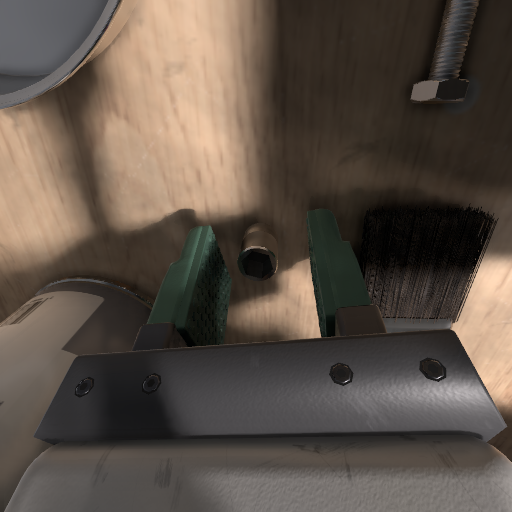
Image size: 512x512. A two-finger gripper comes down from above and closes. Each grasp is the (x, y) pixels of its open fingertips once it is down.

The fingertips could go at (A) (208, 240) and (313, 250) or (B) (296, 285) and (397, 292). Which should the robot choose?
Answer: A

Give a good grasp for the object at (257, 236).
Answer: [[221, 237], [299, 248]]

